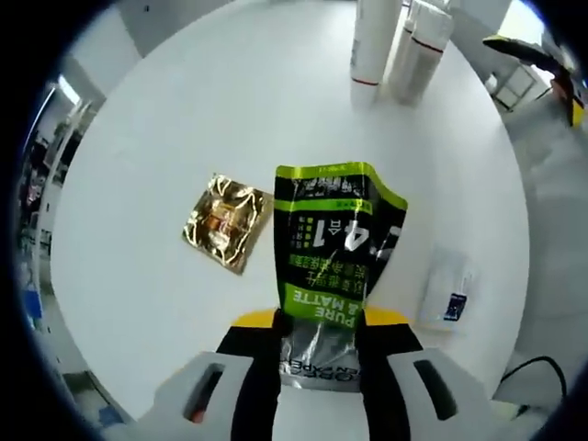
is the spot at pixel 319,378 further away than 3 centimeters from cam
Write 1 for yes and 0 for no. 1
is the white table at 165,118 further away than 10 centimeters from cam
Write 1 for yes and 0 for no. 1
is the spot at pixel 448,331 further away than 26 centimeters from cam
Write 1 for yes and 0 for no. 0
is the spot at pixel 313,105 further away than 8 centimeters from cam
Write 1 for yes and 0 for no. 1
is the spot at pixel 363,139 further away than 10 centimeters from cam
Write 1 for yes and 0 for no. 1
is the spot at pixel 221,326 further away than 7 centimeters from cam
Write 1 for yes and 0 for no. 1
